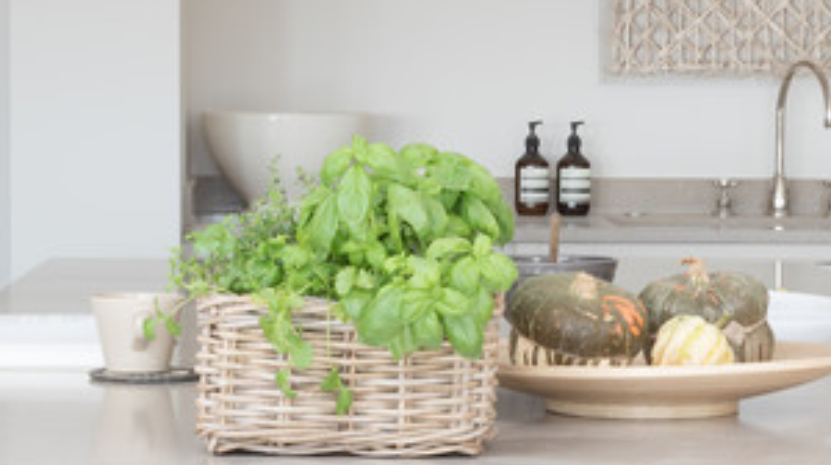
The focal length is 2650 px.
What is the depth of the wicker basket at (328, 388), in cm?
231.2
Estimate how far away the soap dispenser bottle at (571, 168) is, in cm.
610.5
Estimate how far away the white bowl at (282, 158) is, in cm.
582.4
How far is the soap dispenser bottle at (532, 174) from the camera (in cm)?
612.5
